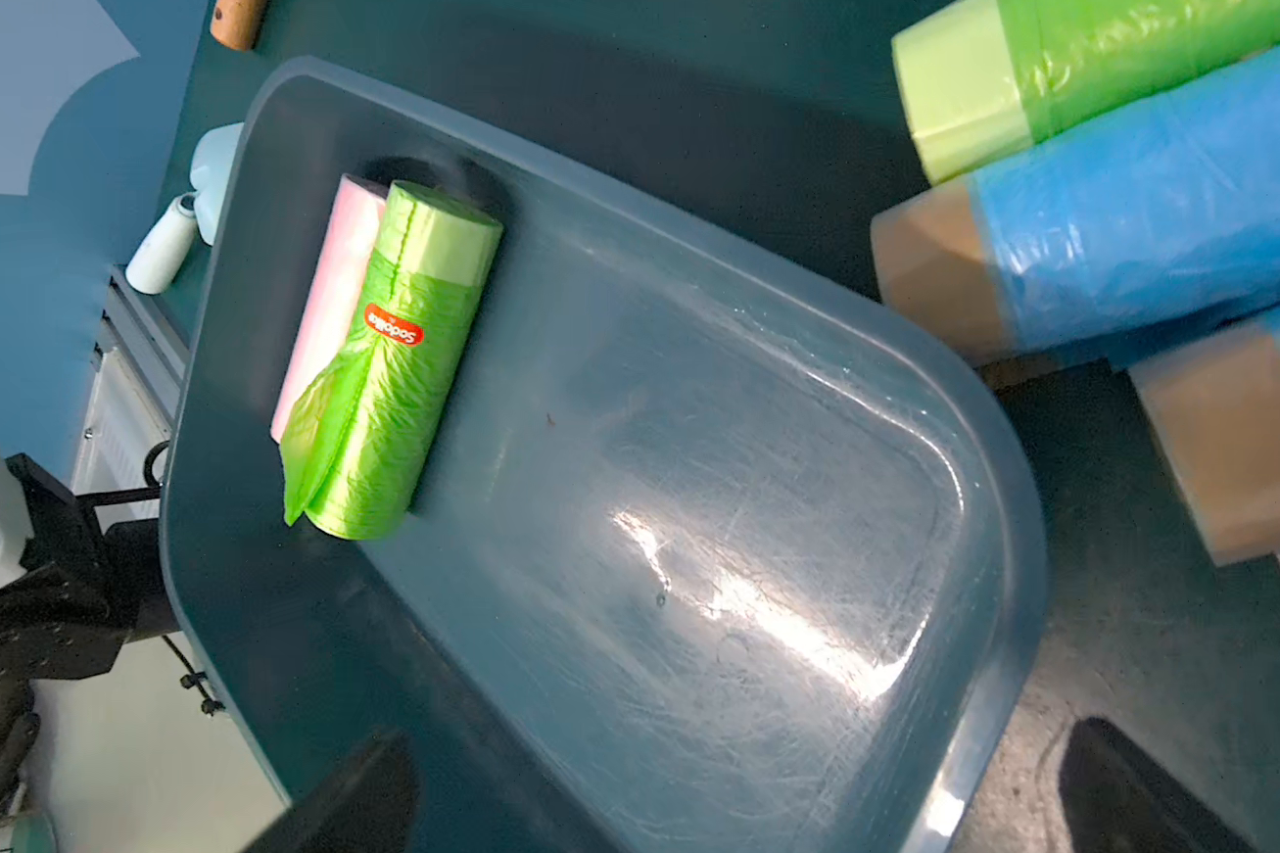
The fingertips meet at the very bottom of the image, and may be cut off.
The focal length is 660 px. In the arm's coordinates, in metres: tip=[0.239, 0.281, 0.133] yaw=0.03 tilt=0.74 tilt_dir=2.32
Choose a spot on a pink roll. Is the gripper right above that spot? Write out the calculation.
Pink roll: at (360, 198)
Going straight down, the gripper lands at: (935, 614)
Offset right in the picture ≈ -0.238 m
Offset up in the picture ≈ 0.150 m
Picture right, in the arm's axes = (cos(yaw), sin(yaw)) = (cos(0.03), sin(0.03)) = (1.000, 0.030)
Picture up, in the arm's axes = (-sin(yaw), cos(yaw)) = (-0.030, 1.000)
Move = offset right · picture right + offset up · picture up = -0.238 · (1.000, 0.030) + 0.150 · (-0.030, 1.000) = (-0.242, 0.143) m
Target = tip + move = (0.239, 0.281) + (-0.242, 0.143) = (-0.003, 0.424) m
Distance to move = √((-0.242)² + 0.143²) = 0.281 m
Lined up (within 0.02 m)? 0.281 ≥ 0.02, so no
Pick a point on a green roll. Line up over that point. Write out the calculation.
Green roll: at (360, 426)
Going straight down, the gripper lands at: (935, 614)
Offset right in the picture ≈ -0.227 m
Offset up in the picture ≈ 0.055 m
Picture right, in the arm's axes = (cos(yaw), sin(yaw)) = (cos(0.03), sin(0.03)) = (1.000, 0.030)
Picture up, in the arm's axes = (-sin(yaw), cos(yaw)) = (-0.030, 1.000)
Move = offset right · picture right + offset up · picture up = -0.227 · (1.000, 0.030) + 0.055 · (-0.030, 1.000) = (-0.229, 0.048) m
Target = tip + move = (0.239, 0.281) + (-0.229, 0.048) = (0.010, 0.329) m
Distance to move = √((-0.229)² + 0.048²) = 0.234 m
Lined up before moving (within 0.02 m)? 0.234 ≥ 0.02, so no
